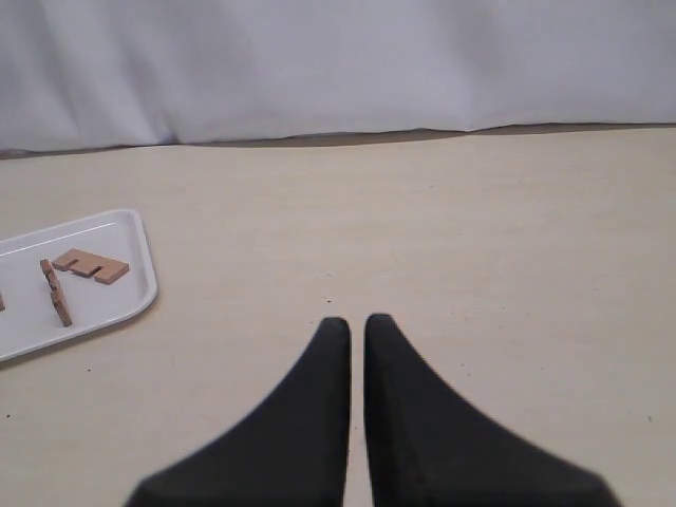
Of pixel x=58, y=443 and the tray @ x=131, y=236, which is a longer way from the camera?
The tray @ x=131, y=236.

